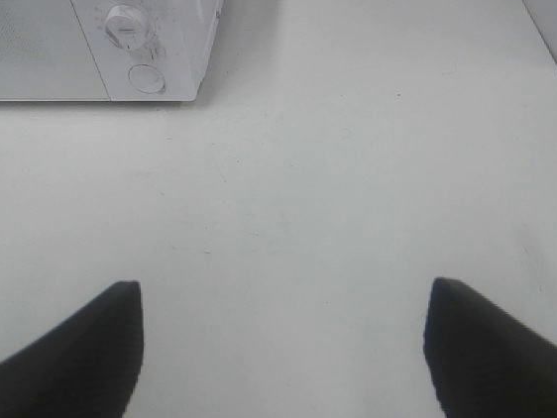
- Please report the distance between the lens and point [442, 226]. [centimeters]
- 42.5cm
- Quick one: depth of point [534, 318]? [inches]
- 14.6in
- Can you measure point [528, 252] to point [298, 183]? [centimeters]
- 20.2cm
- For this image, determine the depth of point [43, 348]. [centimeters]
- 8.7cm
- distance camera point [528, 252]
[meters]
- 0.406m
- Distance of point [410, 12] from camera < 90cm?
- Yes
